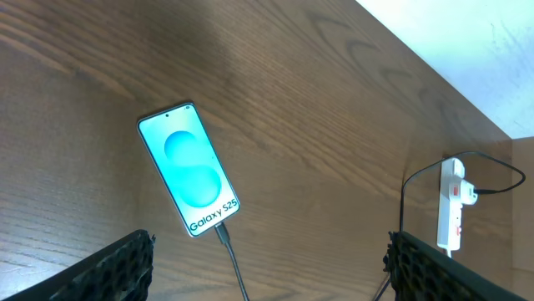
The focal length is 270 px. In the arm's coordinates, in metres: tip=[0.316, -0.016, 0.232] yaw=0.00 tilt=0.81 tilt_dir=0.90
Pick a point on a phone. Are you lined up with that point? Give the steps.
Phone: pixel (173, 133)
Going straight down, the gripper lands at: (147, 208)
Gap right in the picture ≈ 0.020 m
Gap up in the picture ≈ 0.084 m
Picture right, in the arm's axes = (cos(yaw), sin(yaw)) = (cos(0.00), sin(0.00)) = (1.000, 0.000)
Picture up, in the arm's axes = (-sin(yaw), cos(yaw)) = (0.000, 1.000)
Move = gap right × picture right + gap up × picture up = 0.020 × (1.000, 0.000) + 0.084 × (0.000, 1.000) = (0.020, 0.084) m
Target = tip + move = (0.316, -0.016) + (0.020, 0.084) = (0.336, 0.068) m
Distance to move = √(0.020² + 0.084²) = 0.086 m
Lined up (within 0.02 m)? 0.086 ≥ 0.02, so no
